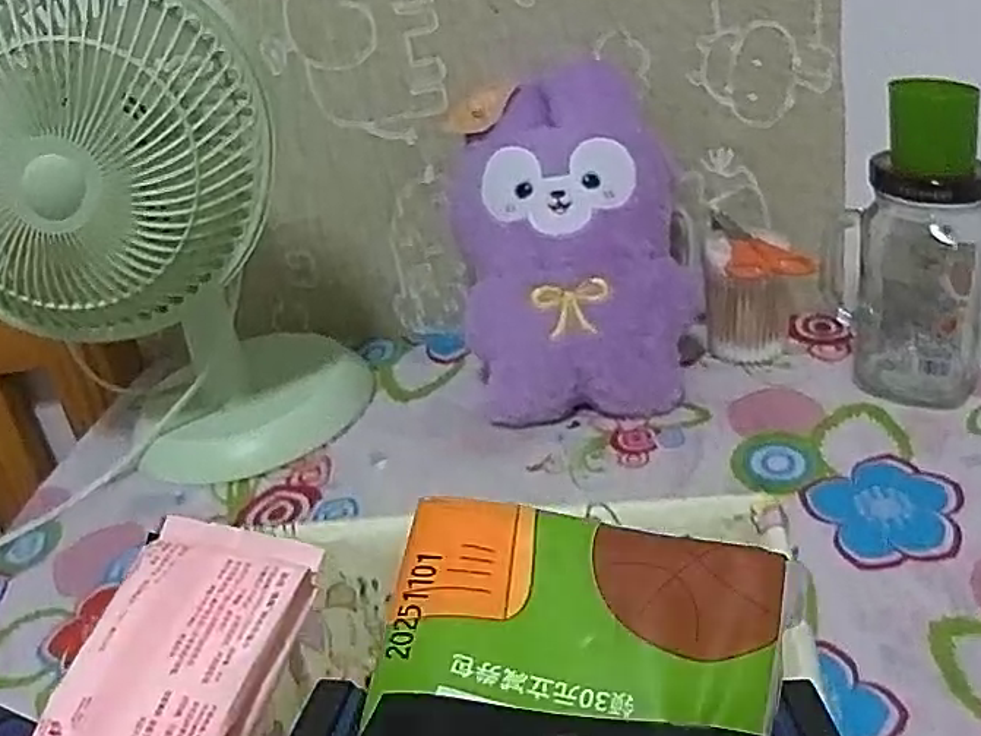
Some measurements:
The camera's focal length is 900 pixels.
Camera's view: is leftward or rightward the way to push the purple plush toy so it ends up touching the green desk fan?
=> leftward
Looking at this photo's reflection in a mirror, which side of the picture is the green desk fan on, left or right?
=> right
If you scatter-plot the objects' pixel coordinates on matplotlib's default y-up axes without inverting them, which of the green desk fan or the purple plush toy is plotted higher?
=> the purple plush toy
